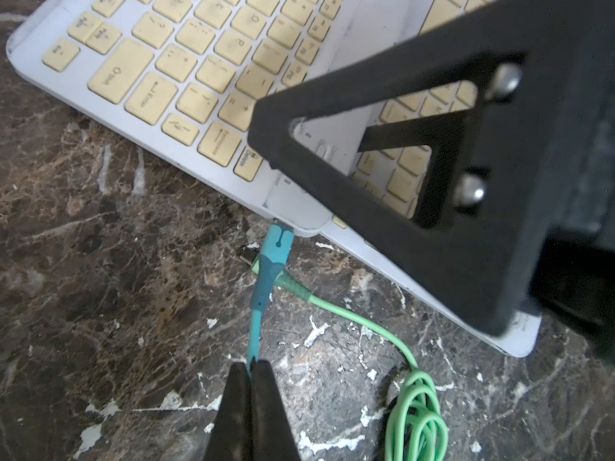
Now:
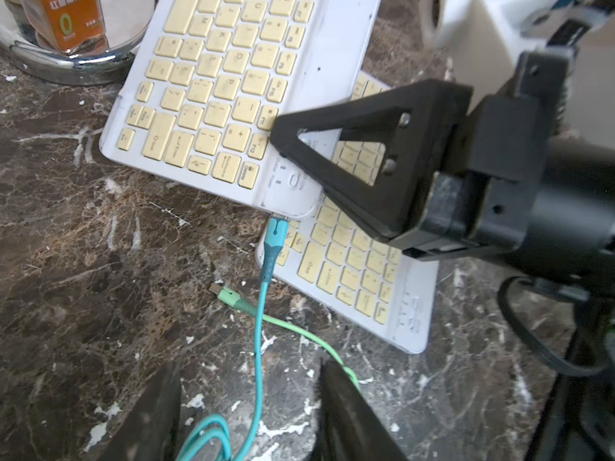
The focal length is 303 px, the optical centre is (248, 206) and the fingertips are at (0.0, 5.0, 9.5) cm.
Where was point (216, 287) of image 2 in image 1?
[249, 254]
